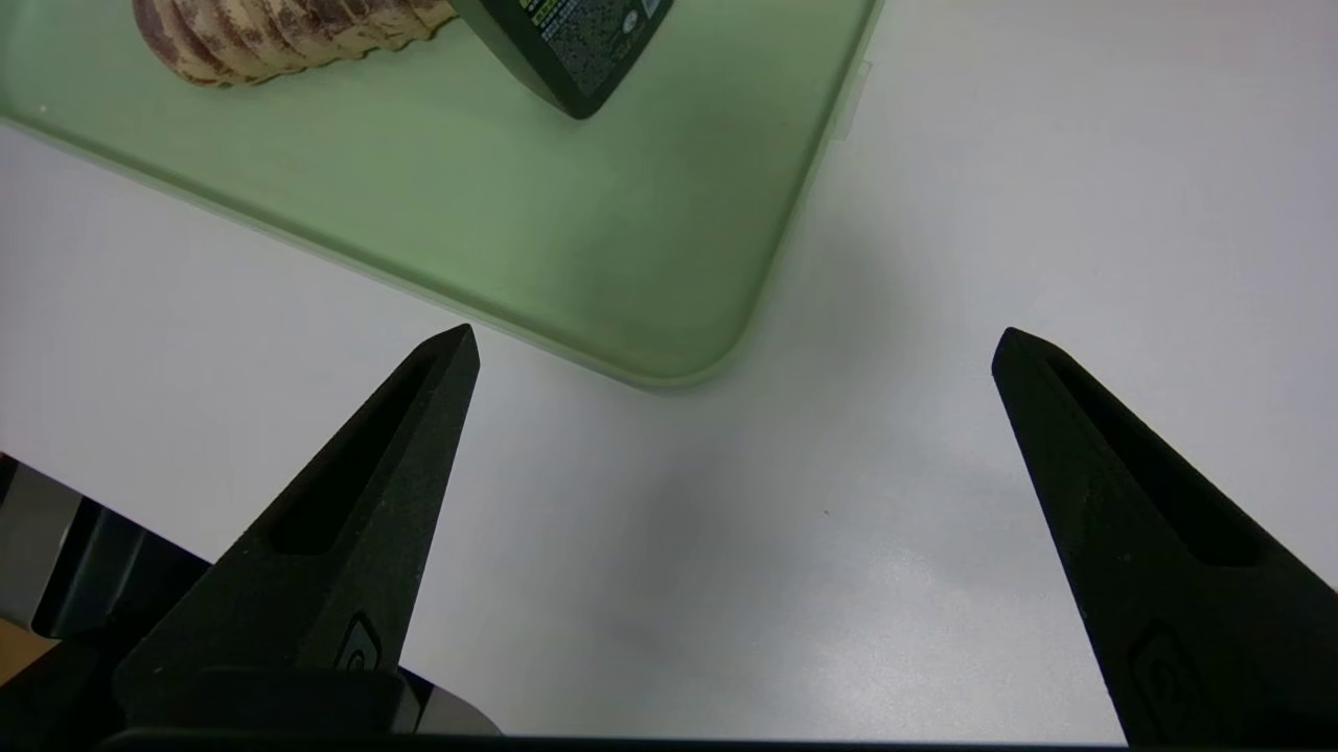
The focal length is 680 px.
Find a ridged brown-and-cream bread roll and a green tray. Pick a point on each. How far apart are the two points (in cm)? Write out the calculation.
Ridged brown-and-cream bread roll: pixel (225, 43), depth ≈ 26.0 cm
Green tray: pixel (592, 228), depth ≈ 26.2 cm
Gap across the image ≈ 15.9 cm
Depth gap = 26.2 − 26.0 = 0.2 cm
Straight-line distance = √(gap across the image² + depth gap²) = √(15.9² + 0.2²) = 15.9 cm
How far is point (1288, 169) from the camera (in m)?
0.221
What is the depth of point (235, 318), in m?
0.290
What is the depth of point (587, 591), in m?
0.257
